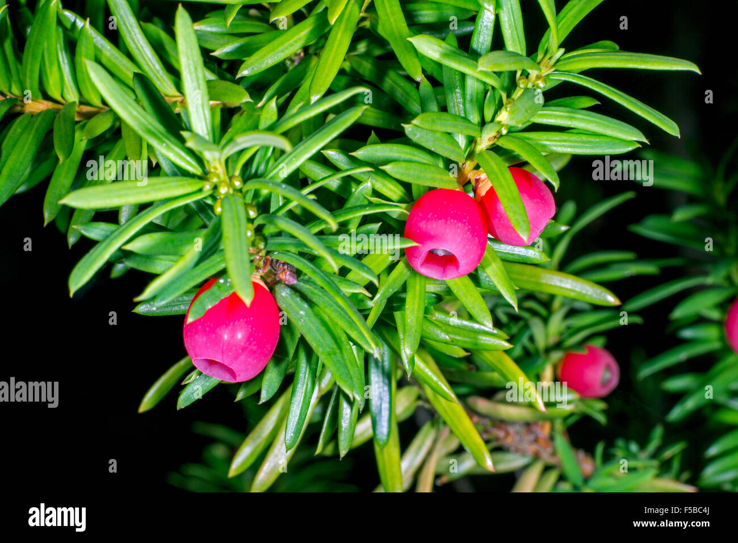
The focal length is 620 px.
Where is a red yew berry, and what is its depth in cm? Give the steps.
Pixel: (234, 335)
Endpoints: (196, 367), (275, 301)
Apparent size = √((275 − 196)² + (367 − 301)²) = 103 px
Physical size ≈ 1.2 cm
Distance = focal length × physical size / apparent size = 620 × 1.2 / 103 = 7.2 cm
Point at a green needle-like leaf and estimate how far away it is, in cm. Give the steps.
Pixel: (192, 75)
Endpoints: (177, 7), (207, 139)
Apparent size = √((207 − 177)² + (139 − 7)²) = 135 px
Physical size ≈ 1.5 cm
Distance = focal length × physical size / apparent size = 620 × 1.5 / 135 = 6.9 cm
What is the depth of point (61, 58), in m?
0.088
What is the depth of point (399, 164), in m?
0.077
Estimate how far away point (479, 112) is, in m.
0.082
